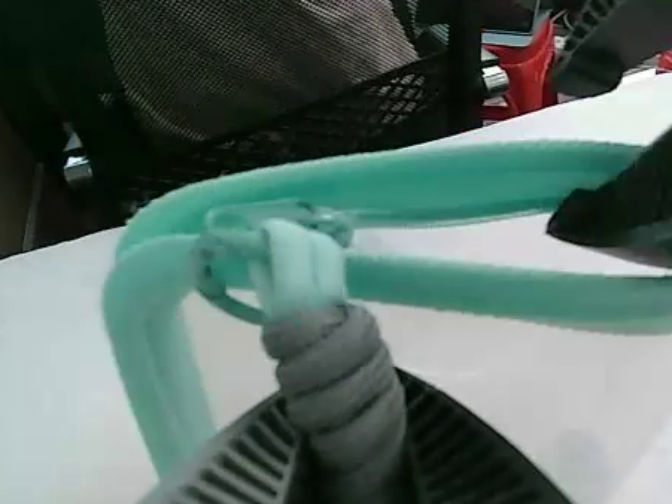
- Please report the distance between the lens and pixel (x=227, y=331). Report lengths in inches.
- 14.4 in
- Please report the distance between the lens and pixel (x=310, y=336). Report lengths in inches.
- 4.1 in
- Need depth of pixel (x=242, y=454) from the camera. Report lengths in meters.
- 0.102 m
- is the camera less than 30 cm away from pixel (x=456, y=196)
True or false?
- true
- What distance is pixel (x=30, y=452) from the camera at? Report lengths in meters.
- 0.323 m
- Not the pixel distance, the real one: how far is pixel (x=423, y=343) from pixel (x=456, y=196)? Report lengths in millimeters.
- 224 mm
